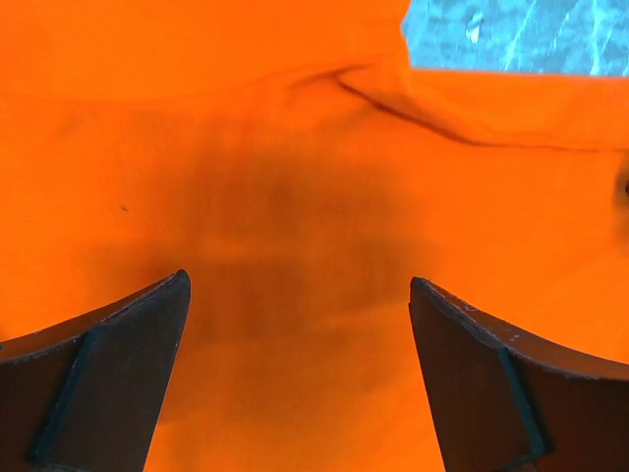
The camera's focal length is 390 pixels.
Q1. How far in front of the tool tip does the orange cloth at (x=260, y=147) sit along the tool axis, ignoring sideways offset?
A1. 5 cm

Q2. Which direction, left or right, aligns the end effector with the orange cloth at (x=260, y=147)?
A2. left

